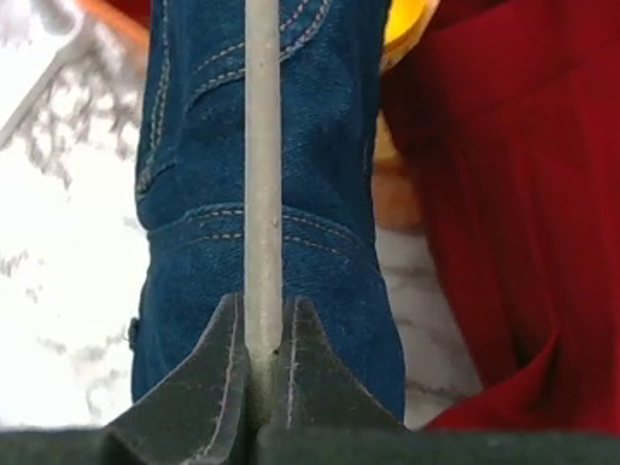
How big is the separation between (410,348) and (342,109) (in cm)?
41.0

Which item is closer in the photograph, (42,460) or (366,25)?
(42,460)

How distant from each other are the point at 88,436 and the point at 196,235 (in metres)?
0.137

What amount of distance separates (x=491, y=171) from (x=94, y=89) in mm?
503

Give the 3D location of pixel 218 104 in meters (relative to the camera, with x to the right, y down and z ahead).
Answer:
(-0.025, -0.035, 0.187)

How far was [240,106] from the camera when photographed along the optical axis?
18.4 cm

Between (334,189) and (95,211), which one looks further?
(95,211)

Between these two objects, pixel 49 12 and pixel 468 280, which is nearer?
pixel 468 280

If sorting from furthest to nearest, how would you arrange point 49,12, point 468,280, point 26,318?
point 49,12 > point 26,318 > point 468,280

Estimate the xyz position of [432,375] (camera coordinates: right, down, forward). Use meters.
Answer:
(0.101, 0.118, 0.561)

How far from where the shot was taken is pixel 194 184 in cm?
18.7

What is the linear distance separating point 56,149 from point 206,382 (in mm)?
624

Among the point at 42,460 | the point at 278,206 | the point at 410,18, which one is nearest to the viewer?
the point at 42,460

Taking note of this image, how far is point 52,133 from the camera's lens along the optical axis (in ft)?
2.196

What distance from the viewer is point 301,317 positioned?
5.00 inches

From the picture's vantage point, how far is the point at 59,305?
1.988ft

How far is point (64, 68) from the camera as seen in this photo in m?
0.696

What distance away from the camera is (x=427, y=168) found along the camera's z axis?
1.146 feet

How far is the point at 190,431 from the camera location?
0.252ft

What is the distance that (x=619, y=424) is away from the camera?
0.225 m

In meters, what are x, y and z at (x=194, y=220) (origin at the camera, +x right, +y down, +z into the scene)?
(-0.030, -0.003, 0.178)

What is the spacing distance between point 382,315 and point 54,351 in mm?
484

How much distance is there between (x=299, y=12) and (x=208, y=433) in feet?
0.463
